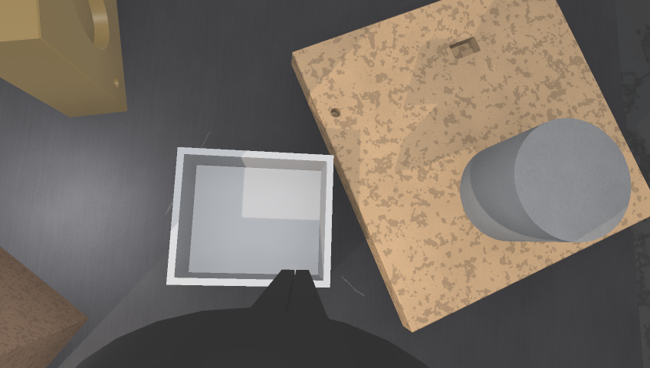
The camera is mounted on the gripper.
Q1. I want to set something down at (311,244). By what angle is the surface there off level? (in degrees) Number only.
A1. 0

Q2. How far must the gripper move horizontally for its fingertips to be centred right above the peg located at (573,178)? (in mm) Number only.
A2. 111

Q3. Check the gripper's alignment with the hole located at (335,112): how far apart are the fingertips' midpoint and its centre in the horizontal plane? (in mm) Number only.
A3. 77

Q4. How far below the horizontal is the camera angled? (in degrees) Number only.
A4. 80

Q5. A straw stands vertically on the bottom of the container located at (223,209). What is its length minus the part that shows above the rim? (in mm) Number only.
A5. 26

